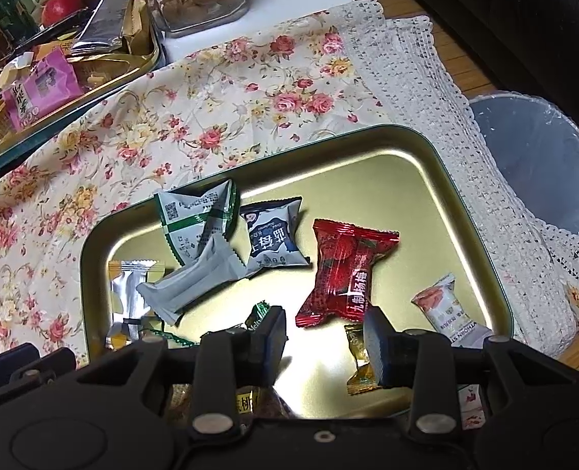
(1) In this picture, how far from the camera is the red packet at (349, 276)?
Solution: Depth: 10 in.
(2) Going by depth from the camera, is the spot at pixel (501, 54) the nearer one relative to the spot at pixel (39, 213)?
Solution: No
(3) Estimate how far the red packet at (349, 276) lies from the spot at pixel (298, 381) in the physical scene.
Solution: It's about 3 in.
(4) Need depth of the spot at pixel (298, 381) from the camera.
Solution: Looks like 10 in.
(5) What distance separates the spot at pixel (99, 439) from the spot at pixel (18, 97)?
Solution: That's roughly 18 in.
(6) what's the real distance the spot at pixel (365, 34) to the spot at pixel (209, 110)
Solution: About 7 in.
